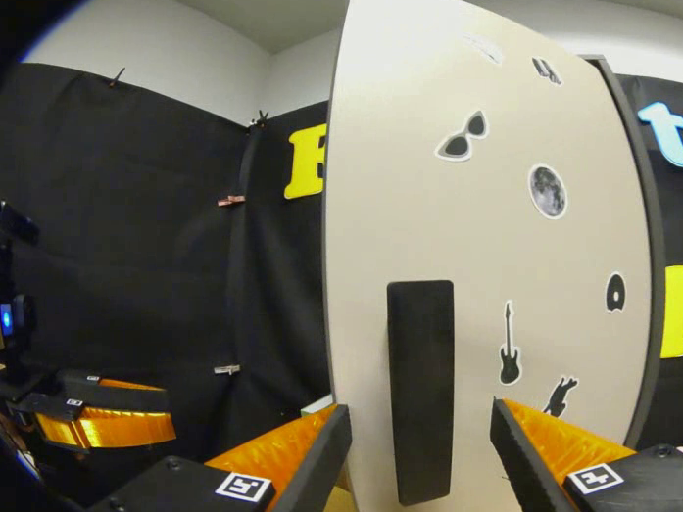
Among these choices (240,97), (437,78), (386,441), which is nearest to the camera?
(386,441)

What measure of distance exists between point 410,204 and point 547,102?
190mm

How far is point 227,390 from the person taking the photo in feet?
3.157

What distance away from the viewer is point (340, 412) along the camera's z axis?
0.133m

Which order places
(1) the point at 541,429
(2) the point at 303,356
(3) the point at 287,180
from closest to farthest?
1. (1) the point at 541,429
2. (2) the point at 303,356
3. (3) the point at 287,180

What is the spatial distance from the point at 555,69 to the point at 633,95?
0.865 m

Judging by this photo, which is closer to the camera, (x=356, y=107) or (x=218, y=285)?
(x=356, y=107)

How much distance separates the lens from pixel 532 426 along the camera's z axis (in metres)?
0.091

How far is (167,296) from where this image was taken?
0.887 m

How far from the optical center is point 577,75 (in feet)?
0.734

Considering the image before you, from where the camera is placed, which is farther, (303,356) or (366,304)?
(303,356)

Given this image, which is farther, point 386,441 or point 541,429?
point 386,441

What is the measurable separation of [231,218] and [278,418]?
816 millimetres

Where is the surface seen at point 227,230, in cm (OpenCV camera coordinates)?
(-42.5, -10.7, 110.5)

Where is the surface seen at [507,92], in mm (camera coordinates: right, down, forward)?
(120, -149, 188)

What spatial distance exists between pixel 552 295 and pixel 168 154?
1165mm

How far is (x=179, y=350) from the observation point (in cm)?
87.5

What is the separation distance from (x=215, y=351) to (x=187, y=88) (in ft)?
4.008

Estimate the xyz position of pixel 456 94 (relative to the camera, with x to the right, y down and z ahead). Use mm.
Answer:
(70, -126, 175)

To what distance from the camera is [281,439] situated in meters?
0.107

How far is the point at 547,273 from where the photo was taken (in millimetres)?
180

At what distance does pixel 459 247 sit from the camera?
16.4cm

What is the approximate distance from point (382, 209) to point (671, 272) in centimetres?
89.5
